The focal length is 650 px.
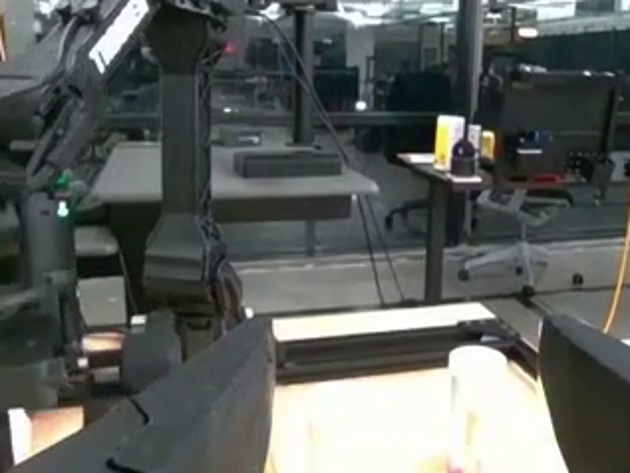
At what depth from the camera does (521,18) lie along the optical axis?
3.956 metres

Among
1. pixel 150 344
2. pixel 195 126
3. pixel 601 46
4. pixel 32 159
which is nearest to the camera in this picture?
pixel 32 159

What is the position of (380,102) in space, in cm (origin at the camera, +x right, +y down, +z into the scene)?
(39.5, -79.7, 380.0)

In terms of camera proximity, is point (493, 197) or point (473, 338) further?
point (493, 197)

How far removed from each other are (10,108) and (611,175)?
8.190 feet

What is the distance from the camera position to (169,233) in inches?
25.38

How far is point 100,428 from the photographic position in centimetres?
6.9

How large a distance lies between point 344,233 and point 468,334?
318.0cm

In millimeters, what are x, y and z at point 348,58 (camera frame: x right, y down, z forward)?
(202, -1035, 3731)

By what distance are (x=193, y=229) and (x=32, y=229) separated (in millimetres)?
281

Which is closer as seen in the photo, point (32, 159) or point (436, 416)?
point (32, 159)

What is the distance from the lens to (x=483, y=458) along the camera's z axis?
241 mm

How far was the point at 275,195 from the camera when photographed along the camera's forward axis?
1062 mm

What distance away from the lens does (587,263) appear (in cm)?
378.5

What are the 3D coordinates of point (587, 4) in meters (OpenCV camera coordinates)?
(1.746, -1.485, 3.990)

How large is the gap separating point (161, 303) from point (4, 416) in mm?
263

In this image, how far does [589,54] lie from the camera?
159.55 inches

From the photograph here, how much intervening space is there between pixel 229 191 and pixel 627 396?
39.73 inches

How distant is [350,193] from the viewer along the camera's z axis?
109.6cm

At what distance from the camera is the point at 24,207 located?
36.7cm

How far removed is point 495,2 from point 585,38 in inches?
25.81

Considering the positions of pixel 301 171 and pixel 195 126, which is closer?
pixel 195 126

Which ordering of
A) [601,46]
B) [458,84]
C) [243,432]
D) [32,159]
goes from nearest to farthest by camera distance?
[243,432]
[32,159]
[458,84]
[601,46]
